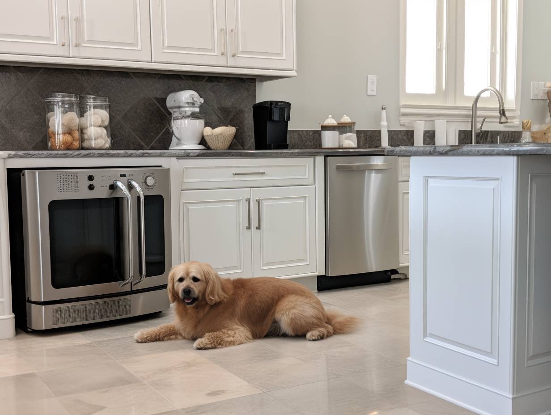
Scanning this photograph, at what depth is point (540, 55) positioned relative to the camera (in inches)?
210

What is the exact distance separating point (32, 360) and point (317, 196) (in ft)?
6.13

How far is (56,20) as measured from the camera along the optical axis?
3203mm

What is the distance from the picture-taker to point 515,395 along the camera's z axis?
1818mm

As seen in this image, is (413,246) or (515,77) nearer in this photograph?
(413,246)

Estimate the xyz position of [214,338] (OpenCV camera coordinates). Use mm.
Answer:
(-257, 552, 2668)

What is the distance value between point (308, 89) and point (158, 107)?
1.09m

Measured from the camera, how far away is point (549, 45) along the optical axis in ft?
17.6

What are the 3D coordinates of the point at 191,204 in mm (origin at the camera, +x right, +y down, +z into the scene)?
(-447, -16, 3373)

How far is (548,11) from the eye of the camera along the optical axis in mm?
5348

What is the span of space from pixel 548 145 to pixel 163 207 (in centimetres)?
196

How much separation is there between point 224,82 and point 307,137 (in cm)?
70

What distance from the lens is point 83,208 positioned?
2.96 meters

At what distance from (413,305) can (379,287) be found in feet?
5.91

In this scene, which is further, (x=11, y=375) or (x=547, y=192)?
(x=11, y=375)

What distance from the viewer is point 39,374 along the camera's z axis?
234 centimetres

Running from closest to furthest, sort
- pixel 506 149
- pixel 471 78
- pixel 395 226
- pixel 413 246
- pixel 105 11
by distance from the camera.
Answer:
pixel 506 149 → pixel 413 246 → pixel 105 11 → pixel 395 226 → pixel 471 78

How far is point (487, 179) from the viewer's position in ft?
6.17

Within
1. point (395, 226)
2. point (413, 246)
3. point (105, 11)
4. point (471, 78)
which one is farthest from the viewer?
point (471, 78)

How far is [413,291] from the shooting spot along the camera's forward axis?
215cm

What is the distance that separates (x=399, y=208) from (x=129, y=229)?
6.00 feet

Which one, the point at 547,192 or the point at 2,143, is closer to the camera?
the point at 547,192

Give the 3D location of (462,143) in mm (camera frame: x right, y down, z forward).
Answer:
(1490, -511, 5035)
